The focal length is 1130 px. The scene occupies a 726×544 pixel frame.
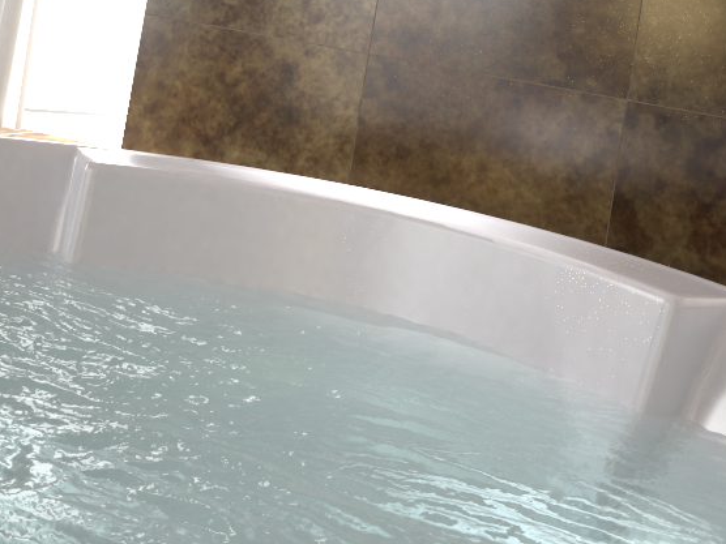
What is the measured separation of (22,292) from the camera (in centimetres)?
145

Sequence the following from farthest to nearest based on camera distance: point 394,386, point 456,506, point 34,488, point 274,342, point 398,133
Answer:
point 398,133
point 274,342
point 394,386
point 456,506
point 34,488

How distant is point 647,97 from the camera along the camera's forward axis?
232cm

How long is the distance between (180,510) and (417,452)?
26 centimetres

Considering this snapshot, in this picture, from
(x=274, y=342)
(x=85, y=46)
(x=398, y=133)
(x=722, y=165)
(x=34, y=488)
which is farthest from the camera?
(x=85, y=46)

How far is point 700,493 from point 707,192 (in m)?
1.26

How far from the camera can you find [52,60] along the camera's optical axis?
3.55m

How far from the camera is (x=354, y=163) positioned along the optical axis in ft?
8.47

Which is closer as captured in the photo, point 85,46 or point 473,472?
point 473,472

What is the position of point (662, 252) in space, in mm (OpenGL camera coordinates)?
(613, 34, -2367)

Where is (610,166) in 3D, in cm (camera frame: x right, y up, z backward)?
(51, 21, -237)

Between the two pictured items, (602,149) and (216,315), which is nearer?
(216,315)

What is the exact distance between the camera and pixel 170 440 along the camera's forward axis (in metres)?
1.10

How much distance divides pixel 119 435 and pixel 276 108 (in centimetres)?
161

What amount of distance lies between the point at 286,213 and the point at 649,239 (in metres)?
1.01

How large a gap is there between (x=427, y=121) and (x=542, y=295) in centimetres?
107

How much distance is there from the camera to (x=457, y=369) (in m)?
1.42

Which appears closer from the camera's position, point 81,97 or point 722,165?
point 722,165

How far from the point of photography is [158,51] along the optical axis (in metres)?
2.72

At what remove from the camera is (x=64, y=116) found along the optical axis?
138 inches

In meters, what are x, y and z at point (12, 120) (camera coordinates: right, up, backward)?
(-0.87, 0.37, -2.88)

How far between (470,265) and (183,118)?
1341 mm

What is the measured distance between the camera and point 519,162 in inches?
96.2
